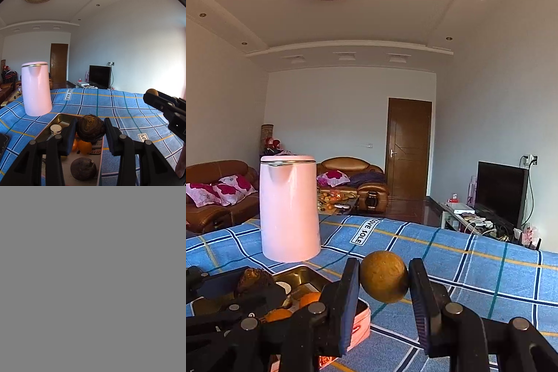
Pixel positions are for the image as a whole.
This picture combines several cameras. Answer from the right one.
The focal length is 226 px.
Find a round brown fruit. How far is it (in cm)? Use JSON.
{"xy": [384, 276], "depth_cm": 10.7}
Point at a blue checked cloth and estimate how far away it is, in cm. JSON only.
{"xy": [508, 284], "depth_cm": 34.3}
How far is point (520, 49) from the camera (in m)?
1.33
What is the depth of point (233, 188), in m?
2.32
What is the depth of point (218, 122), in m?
2.63
